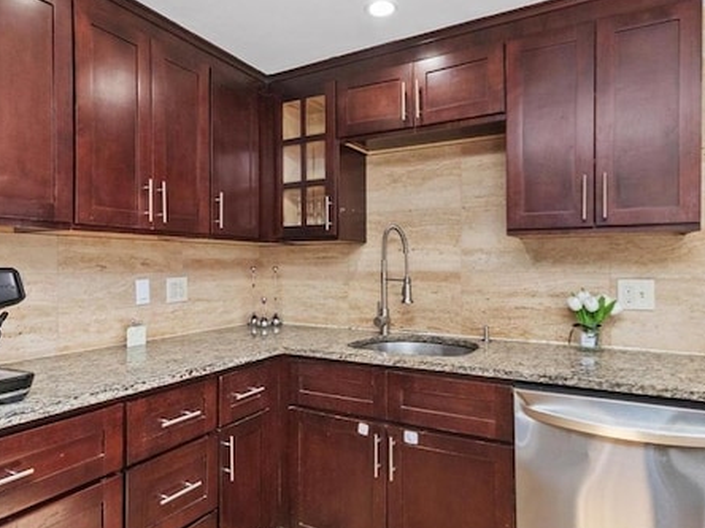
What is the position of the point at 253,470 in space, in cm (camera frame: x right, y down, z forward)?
(-43, 88, 207)

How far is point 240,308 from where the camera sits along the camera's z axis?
2.92 metres

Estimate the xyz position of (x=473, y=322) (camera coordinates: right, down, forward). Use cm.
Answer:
(60, 29, 246)

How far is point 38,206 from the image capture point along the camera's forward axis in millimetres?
1565

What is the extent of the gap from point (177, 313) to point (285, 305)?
71cm

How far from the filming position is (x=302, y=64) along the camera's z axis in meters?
2.52

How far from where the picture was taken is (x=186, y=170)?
213 cm

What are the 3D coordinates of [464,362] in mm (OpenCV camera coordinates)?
(427, 377, 1892)

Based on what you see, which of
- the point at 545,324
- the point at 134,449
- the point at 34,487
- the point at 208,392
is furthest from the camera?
the point at 545,324

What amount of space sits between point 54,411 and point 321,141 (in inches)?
68.4

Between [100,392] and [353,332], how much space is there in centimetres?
149

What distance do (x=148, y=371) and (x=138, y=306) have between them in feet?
2.27

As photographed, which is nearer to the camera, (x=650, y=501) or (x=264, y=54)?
(x=650, y=501)

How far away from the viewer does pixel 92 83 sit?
173cm

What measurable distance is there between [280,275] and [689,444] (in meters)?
2.17

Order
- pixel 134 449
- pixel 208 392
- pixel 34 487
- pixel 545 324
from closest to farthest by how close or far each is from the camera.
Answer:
1. pixel 34 487
2. pixel 134 449
3. pixel 208 392
4. pixel 545 324

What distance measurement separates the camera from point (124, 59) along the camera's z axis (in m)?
1.85

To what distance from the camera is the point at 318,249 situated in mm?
2915

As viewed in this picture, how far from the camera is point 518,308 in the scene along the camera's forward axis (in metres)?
2.35

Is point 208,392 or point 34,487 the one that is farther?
point 208,392

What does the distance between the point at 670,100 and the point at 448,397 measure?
4.48ft

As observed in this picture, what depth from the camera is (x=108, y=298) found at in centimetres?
215

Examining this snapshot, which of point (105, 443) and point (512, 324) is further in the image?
point (512, 324)
